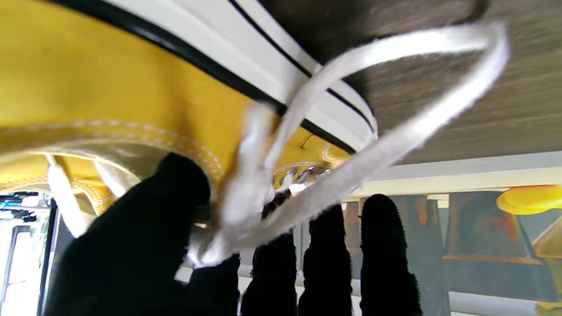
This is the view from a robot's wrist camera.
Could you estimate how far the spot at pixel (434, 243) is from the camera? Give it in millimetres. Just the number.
251
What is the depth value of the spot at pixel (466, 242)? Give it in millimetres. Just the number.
235
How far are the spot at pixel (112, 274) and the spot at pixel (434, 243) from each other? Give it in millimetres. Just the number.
291
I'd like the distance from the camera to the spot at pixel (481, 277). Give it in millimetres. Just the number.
224
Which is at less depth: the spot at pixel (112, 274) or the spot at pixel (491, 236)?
spot at pixel (112, 274)
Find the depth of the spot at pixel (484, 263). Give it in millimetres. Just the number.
225
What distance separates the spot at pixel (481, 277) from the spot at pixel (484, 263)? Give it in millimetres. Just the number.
13
